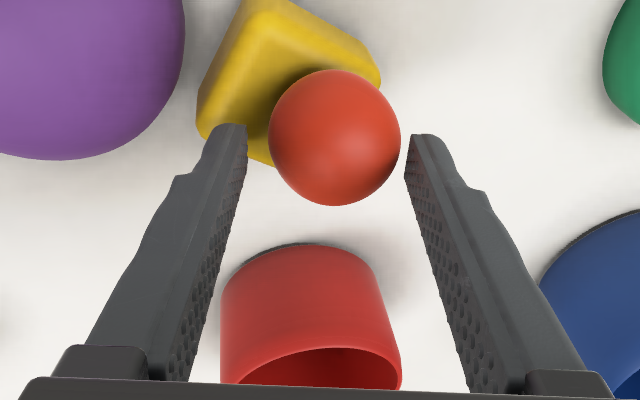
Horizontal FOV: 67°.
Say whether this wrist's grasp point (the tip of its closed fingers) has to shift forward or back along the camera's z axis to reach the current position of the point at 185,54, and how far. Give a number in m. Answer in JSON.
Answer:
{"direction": "forward", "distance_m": 0.023}

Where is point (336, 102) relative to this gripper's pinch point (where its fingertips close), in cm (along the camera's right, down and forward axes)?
(0.2, -1.2, -2.6)

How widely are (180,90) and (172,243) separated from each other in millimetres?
114

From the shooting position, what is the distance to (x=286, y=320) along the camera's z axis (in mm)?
230

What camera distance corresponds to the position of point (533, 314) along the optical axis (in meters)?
0.091

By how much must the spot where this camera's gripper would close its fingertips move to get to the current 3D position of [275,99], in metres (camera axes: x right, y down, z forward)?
(-0.018, -0.018, 0.003)

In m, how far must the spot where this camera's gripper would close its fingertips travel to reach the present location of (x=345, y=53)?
0.034

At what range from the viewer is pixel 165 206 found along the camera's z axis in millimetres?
115

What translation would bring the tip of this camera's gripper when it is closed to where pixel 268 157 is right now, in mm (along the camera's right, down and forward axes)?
(-22, 1, 19)

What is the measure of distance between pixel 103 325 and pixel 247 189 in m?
0.159

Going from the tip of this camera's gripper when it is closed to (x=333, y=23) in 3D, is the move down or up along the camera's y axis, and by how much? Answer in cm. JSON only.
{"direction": "up", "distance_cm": 5.3}

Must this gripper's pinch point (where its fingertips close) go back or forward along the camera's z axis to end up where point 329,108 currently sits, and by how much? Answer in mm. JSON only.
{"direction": "back", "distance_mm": 26}

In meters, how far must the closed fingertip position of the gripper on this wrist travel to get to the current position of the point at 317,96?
0.028

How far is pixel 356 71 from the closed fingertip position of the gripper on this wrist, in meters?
0.030

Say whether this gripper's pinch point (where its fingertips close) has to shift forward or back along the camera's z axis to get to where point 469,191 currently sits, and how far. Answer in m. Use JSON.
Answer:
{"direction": "back", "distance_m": 0.038}

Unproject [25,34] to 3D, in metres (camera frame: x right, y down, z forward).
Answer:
(-0.082, -0.046, 0.135)

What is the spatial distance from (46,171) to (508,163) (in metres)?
0.223

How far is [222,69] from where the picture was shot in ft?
0.544

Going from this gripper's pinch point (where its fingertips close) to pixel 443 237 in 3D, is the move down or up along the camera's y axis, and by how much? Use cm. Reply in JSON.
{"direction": "down", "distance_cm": 2.6}

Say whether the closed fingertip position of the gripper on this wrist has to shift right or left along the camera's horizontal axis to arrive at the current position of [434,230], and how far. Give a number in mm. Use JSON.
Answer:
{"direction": "right", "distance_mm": 27}
